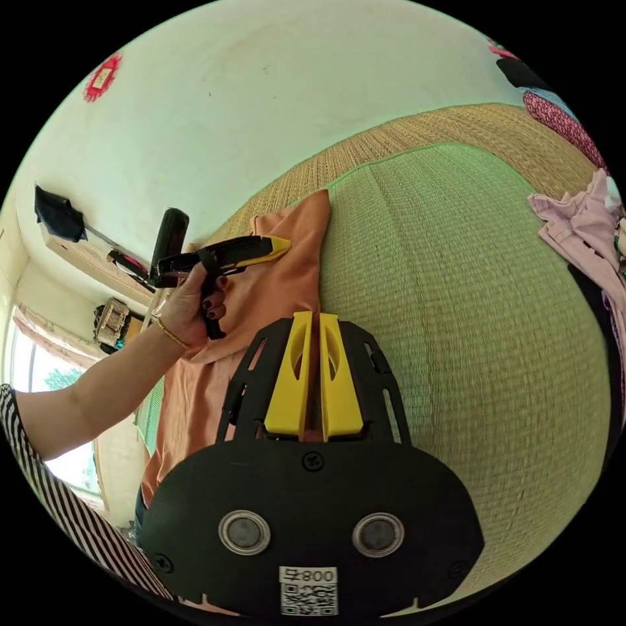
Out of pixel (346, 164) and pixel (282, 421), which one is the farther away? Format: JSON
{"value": "pixel (346, 164)"}
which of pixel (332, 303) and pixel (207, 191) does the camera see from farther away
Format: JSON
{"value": "pixel (207, 191)"}
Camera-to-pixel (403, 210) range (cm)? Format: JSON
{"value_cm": 22.4}
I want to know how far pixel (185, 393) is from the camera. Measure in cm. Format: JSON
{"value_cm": 39.6}
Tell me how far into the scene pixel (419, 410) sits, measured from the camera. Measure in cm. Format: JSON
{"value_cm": 12.8}
